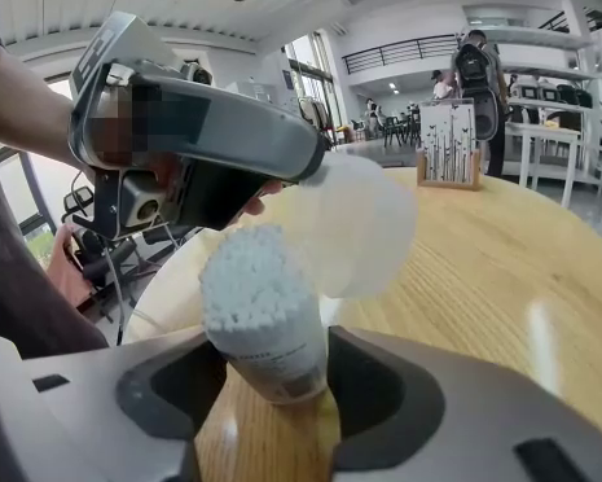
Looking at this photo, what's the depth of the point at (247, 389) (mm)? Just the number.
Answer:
100
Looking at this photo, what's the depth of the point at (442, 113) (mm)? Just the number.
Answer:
256
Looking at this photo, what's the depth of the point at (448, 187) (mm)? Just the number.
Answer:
288
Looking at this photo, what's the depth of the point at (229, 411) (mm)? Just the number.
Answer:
87
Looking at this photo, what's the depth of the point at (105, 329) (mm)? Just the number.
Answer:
1158
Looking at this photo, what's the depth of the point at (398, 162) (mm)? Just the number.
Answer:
2929
